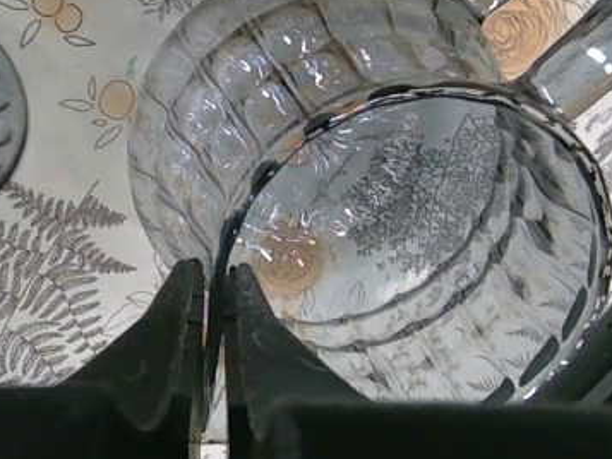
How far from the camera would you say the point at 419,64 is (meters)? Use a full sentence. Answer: The point at 419,64 appears at a camera distance of 0.130 meters.
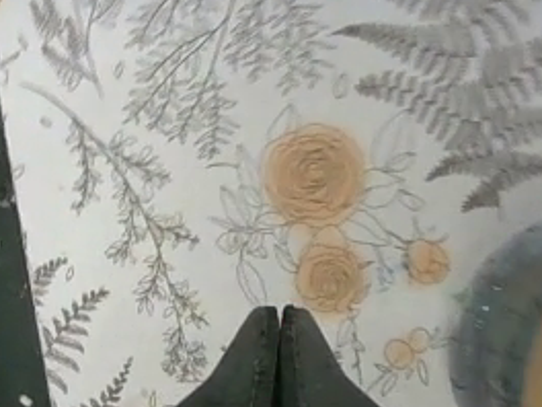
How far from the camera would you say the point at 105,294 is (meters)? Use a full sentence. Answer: The point at 105,294 appears at a camera distance of 0.312 meters.
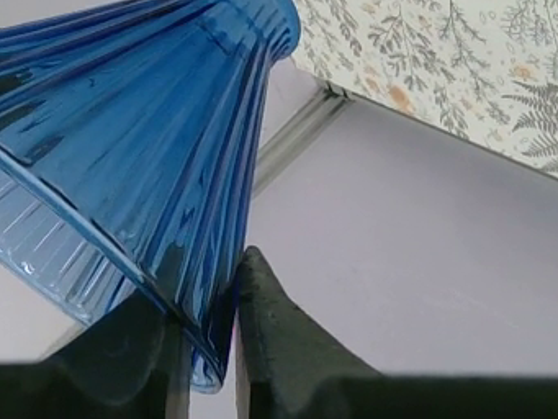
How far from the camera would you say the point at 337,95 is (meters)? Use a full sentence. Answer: The point at 337,95 appears at a camera distance of 0.871 meters.
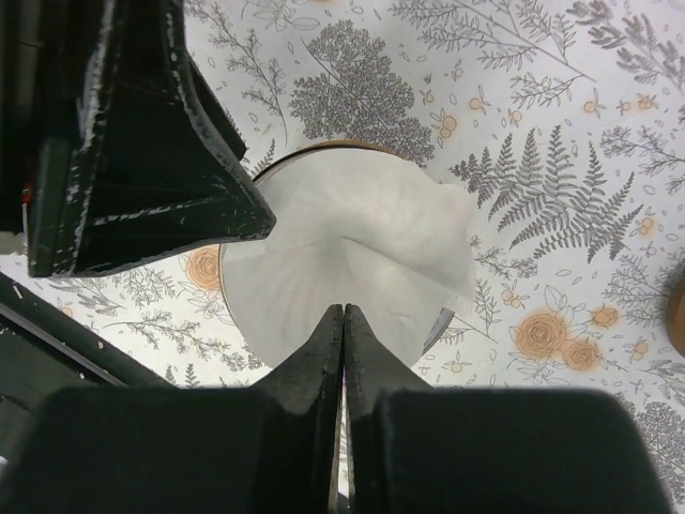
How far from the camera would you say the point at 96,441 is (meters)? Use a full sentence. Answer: The point at 96,441 appears at a camera distance of 0.031 meters.
